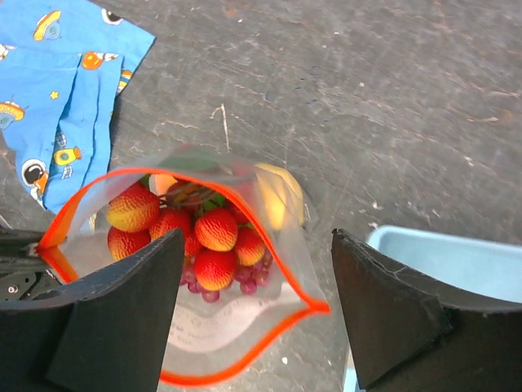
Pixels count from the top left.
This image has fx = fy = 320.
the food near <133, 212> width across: 3.6 centimetres
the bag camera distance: 25.9 centimetres
